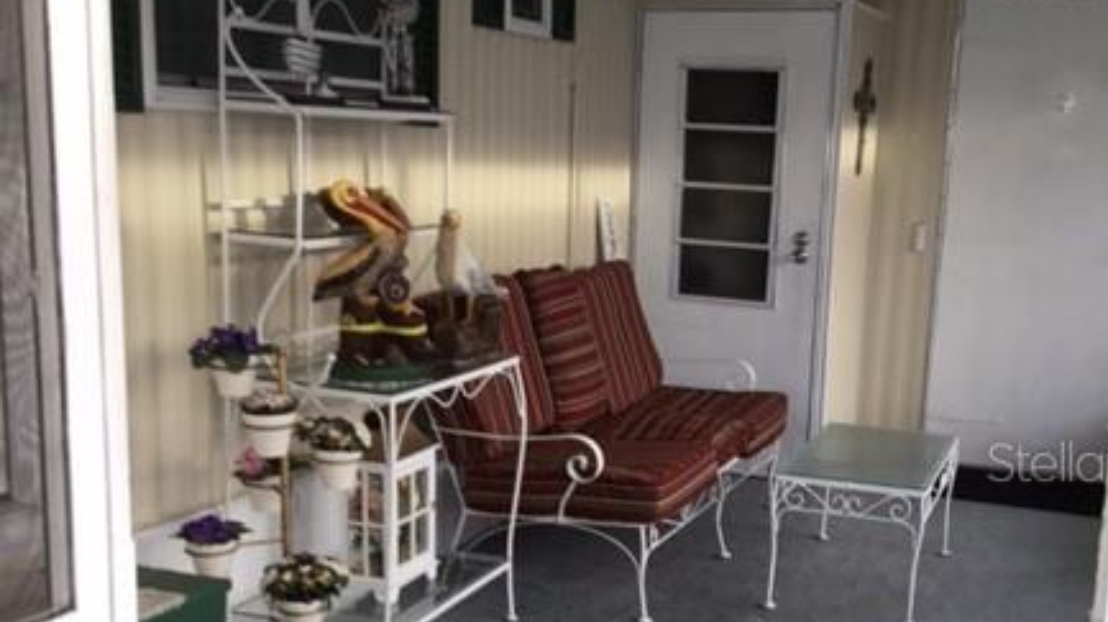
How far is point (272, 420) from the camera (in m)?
3.244
